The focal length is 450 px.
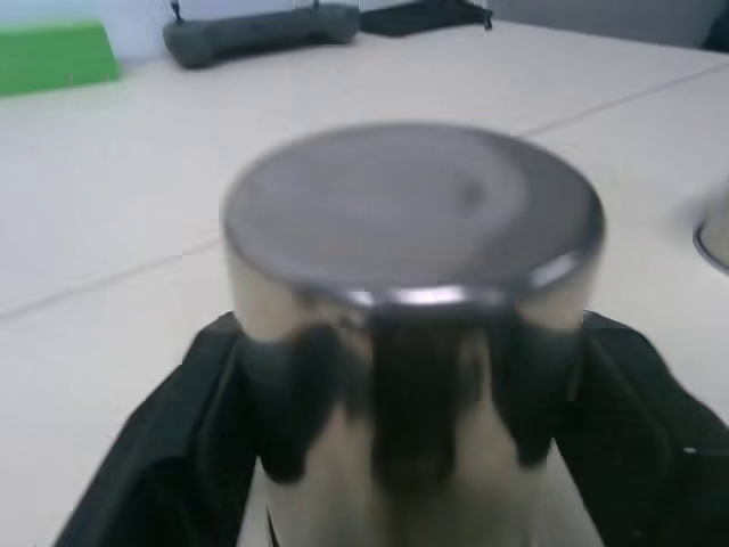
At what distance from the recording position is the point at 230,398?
65 mm

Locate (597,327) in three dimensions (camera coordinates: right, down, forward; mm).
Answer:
(38, 8, 72)

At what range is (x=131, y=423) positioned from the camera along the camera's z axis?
60mm

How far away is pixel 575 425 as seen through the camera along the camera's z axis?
7.3cm

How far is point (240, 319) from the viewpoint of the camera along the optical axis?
0.066 m

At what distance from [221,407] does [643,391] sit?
5.8 centimetres

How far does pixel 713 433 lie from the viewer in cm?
5.7

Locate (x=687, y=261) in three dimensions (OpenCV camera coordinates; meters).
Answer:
(0.134, -0.006, 0.184)

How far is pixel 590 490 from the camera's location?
0.227 feet

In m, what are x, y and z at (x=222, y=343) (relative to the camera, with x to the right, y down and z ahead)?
(-0.022, 0.011, 0.070)

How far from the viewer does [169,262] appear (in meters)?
0.199

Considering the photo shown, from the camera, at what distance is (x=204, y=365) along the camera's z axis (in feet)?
0.214

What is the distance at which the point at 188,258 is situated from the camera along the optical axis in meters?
0.202
